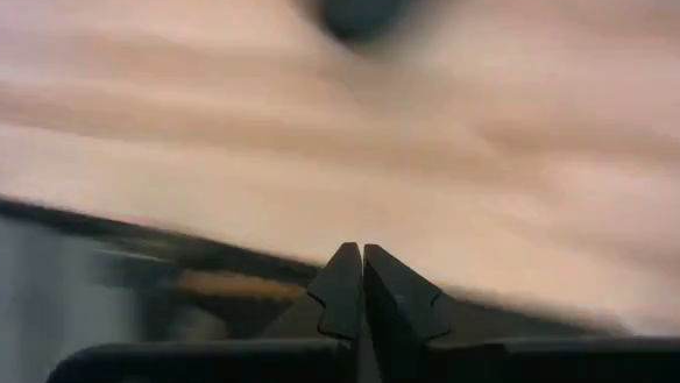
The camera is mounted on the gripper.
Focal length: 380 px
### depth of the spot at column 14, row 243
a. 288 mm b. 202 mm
a.

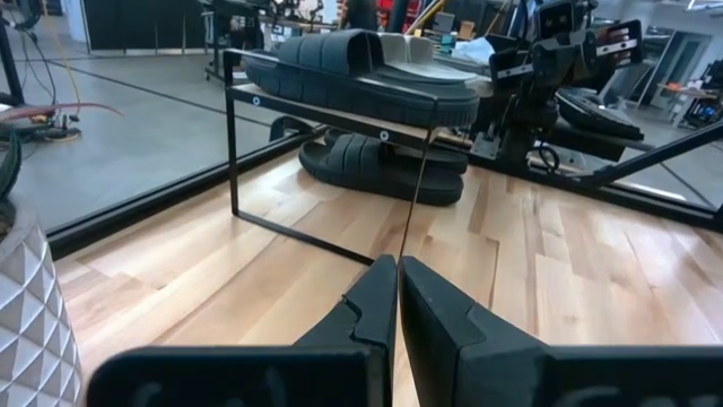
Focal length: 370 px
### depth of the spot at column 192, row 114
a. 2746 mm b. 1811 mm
a.

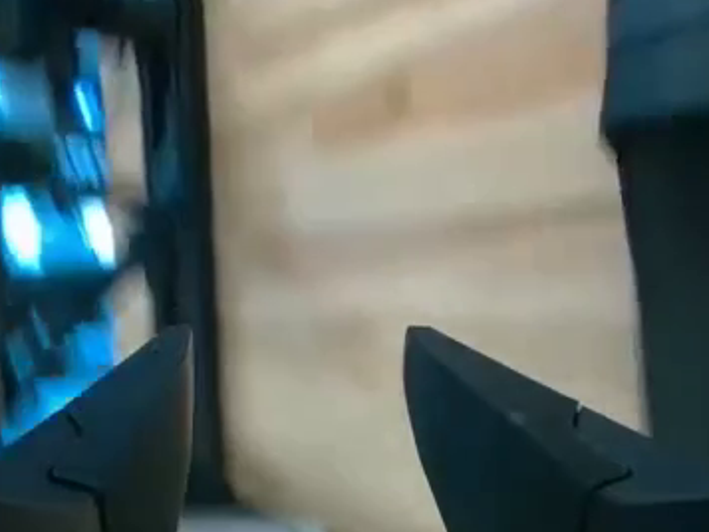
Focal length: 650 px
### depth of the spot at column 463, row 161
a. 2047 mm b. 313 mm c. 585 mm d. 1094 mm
b.

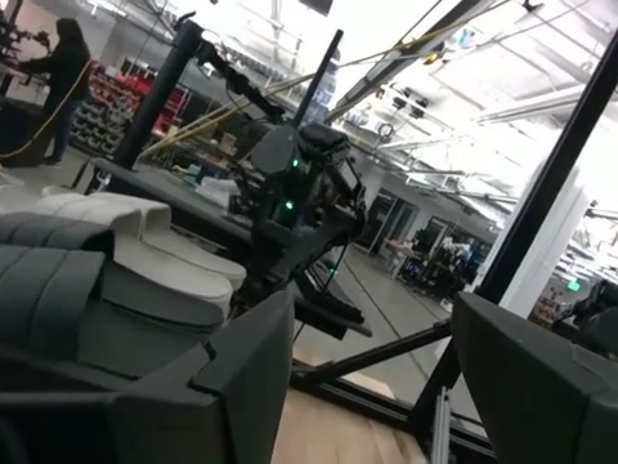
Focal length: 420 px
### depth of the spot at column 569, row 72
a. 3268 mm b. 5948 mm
a.

